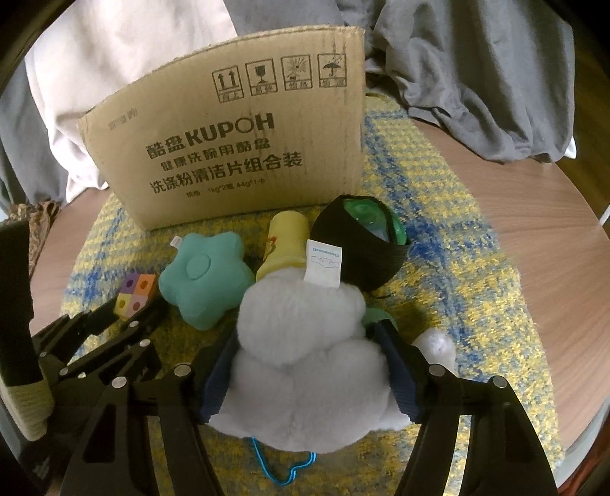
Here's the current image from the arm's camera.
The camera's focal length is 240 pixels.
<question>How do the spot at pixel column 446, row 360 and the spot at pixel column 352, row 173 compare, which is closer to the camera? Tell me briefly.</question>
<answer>Should be the spot at pixel column 446, row 360.</answer>
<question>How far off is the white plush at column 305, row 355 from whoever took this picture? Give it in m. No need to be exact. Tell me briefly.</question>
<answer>Around 0.08 meters.</answer>
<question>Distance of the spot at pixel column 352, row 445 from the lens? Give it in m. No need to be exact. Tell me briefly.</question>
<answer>It's roughly 0.10 meters from the lens.</answer>
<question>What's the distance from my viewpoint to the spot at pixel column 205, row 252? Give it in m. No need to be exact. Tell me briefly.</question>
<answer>Around 0.16 meters.</answer>
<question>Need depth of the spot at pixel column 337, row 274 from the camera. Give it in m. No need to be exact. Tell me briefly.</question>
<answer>I'd say 0.11 meters.</answer>
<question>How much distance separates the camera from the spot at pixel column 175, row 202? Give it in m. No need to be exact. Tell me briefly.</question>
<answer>Somewhere near 0.19 meters.</answer>
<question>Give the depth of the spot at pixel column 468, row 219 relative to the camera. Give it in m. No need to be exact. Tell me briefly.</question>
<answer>Maybe 0.19 meters.</answer>
